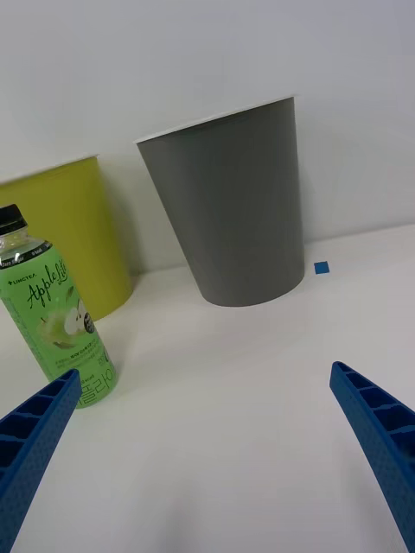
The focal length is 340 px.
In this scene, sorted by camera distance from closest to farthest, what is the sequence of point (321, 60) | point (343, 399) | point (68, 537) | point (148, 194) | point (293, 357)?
point (343, 399) → point (68, 537) → point (293, 357) → point (321, 60) → point (148, 194)

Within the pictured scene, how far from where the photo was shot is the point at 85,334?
1.077 feet

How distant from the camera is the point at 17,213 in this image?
290mm

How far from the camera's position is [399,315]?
34.8cm

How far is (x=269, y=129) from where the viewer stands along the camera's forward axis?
0.354 meters

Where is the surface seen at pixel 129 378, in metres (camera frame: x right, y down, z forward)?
(-0.085, 0.111, 0.372)

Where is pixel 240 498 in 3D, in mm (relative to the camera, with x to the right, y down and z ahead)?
(23, 147, 224)

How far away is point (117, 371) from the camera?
1.279 ft

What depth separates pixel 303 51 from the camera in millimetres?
458

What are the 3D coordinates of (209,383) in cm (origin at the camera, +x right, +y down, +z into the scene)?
(0.3, 10.4, 33.1)

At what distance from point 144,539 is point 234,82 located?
533mm

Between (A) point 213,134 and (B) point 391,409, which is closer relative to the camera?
(B) point 391,409

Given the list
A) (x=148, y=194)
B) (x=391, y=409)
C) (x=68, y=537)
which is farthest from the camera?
(x=148, y=194)

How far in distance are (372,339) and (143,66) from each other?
0.480 meters

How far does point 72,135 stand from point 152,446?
19.69 inches

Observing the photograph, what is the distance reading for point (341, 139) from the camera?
0.502 metres

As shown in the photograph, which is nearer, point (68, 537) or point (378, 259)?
point (68, 537)

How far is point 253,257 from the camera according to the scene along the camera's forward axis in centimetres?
41.4

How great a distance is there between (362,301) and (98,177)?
1.318 feet

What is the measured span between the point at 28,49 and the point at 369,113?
0.516 meters

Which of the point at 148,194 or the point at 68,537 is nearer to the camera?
the point at 68,537

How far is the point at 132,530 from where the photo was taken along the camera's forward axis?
0.223 m

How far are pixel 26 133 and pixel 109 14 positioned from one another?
23.1 cm
